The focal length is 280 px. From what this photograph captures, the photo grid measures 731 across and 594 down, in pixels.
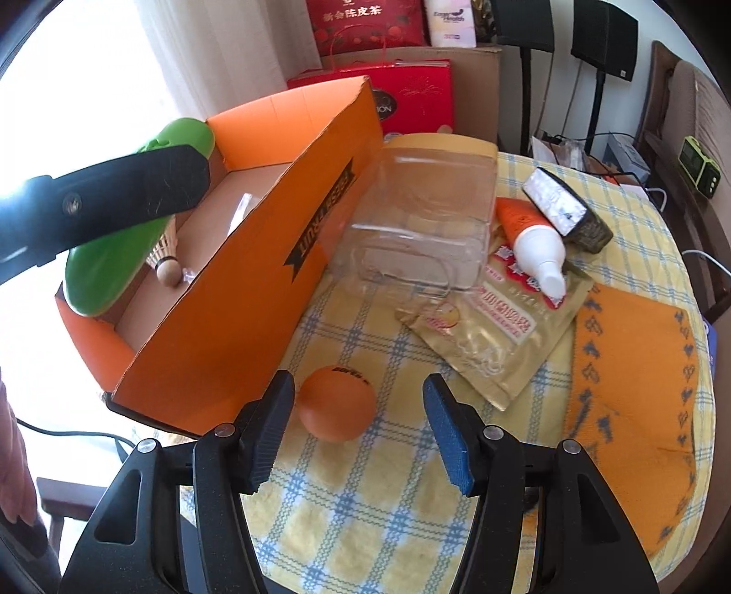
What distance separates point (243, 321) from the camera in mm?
122

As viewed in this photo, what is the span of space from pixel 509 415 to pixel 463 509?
2.21 inches

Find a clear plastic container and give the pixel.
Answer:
(425,229)

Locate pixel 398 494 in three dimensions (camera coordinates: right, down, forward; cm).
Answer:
(2.1, 9.7, 11.7)

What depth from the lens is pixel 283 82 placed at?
36.0 cm

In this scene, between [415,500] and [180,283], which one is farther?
[180,283]

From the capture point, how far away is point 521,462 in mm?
59

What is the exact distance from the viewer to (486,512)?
46 millimetres

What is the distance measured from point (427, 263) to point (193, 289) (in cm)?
10.9

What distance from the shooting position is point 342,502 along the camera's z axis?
0.391 feet

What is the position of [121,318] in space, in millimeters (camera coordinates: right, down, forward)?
(-275, 18, 244)

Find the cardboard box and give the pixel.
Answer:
(238,320)

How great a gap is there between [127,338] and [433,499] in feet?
1.011

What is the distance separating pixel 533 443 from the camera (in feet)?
0.379

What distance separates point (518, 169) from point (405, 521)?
312mm

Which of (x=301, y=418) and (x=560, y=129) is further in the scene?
(x=560, y=129)

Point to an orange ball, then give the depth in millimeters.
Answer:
(337, 403), 117 millimeters

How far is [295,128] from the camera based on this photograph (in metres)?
0.268

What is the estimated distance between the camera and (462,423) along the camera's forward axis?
8.1 centimetres

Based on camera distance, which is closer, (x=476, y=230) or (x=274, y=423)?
(x=274, y=423)

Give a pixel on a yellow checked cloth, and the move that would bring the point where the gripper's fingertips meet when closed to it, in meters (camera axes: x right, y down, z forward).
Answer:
(366, 526), offset (0.003, 0.078, -0.019)
